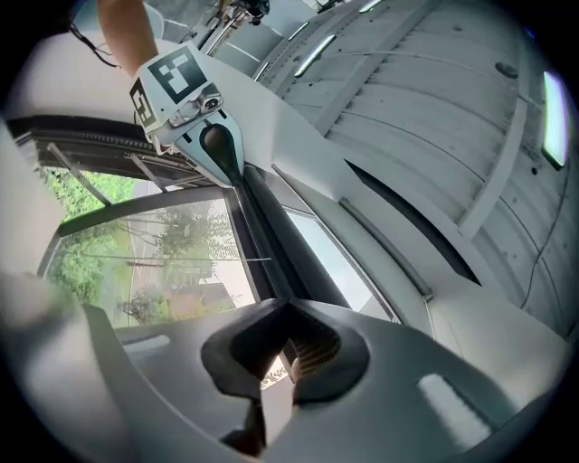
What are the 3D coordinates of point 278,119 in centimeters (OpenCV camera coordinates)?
(-2.8, -36.3, 37.8)

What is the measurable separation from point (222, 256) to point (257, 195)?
165mm

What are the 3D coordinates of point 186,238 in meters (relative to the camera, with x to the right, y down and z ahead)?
(-0.249, 0.017, 0.303)

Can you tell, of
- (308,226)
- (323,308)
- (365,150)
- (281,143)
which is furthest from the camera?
(365,150)

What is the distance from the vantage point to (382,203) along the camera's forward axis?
71.0 centimetres

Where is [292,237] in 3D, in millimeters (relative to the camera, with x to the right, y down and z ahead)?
(10, 10, 244)

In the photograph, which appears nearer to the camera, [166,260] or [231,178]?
[231,178]

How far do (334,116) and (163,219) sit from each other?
1982mm

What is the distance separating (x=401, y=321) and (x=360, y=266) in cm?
12.1

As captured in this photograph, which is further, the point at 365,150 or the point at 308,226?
the point at 365,150

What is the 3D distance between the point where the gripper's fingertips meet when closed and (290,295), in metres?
0.09

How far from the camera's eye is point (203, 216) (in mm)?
366

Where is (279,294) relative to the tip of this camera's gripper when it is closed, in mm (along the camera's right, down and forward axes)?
(-4, 37, 81)

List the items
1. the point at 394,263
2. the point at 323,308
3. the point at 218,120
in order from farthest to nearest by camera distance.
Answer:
the point at 394,263 → the point at 218,120 → the point at 323,308

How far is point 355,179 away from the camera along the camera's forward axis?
2.537 ft

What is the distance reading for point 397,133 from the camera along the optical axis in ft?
2.93

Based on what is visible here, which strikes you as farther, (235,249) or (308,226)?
(308,226)

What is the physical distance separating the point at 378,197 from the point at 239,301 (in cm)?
87.2

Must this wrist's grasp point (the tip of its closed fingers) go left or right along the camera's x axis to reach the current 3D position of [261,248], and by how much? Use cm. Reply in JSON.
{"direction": "left", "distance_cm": 3.6}

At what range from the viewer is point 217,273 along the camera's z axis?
263mm

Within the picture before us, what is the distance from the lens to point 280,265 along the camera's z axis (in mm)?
216

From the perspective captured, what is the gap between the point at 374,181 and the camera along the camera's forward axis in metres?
0.89

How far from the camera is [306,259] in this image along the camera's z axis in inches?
8.50

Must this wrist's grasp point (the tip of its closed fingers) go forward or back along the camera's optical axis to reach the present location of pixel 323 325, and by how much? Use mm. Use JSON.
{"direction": "back", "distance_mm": 36}

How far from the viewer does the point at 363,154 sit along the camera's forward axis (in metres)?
1.15

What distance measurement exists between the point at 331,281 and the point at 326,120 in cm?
191.1

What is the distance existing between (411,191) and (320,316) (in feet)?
3.33
